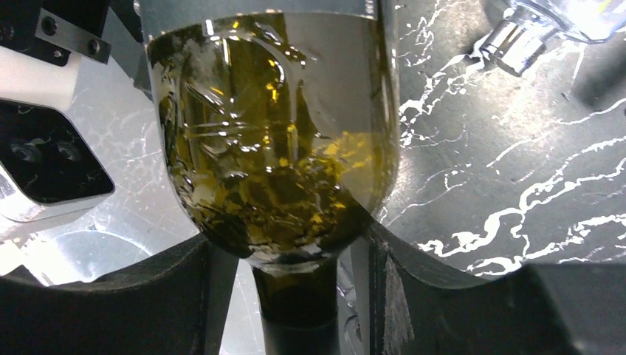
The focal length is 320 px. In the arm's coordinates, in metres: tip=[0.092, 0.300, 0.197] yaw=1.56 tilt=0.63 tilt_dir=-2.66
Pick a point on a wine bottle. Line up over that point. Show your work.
Wine bottle: at (274, 92)
Spot straight below the gripper: (296, 218)
Error right in the image: about 0.013 m, ignoring height (the point only appears left of the landing spot because of the viewpoint)
Error up in the image: about 0.059 m
Image right, in the arm's axes = (cos(yaw), sin(yaw)) = (cos(1.56), sin(1.56)) = (0.011, 1.000)
Image up, in the arm's axes = (-sin(yaw), cos(yaw)) = (-1.000, 0.011)
Move = error right * image right + error up * image up = 0.013 * (0.011, 1.000) + 0.059 * (-1.000, 0.011) = (-0.059, 0.014) m
New position = tip + move = (0.092, 0.300) + (-0.059, 0.014) = (0.033, 0.314) m
Distance to move = sqrt((-0.059)^2 + 0.014^2) = 0.061 m
Already lined up (within 0.02 m)? 0.061 >= 0.02, so no
